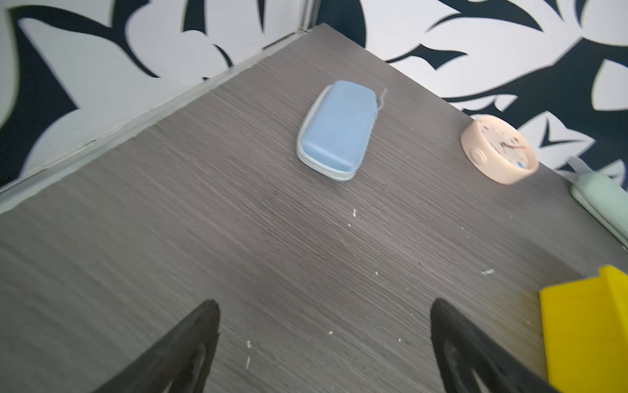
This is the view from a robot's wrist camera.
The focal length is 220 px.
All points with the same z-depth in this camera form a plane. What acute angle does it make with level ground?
~35 deg
